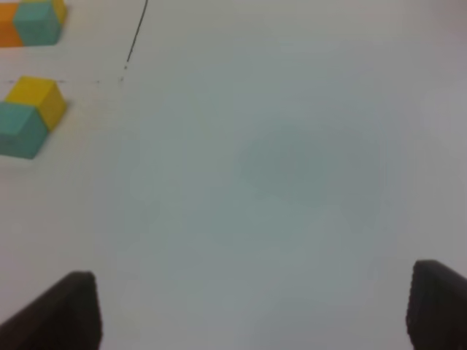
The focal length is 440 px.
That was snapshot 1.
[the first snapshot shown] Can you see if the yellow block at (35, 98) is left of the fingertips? Yes.
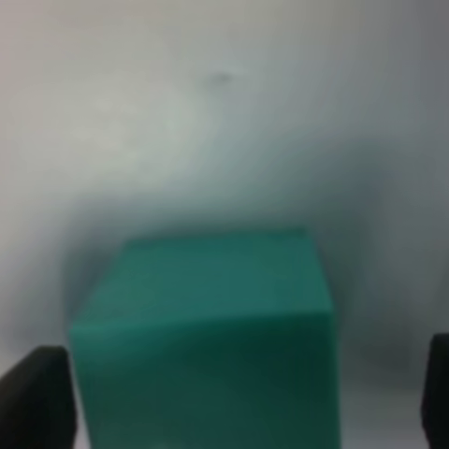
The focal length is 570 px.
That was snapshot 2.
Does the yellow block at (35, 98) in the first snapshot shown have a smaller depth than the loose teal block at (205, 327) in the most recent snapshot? No.
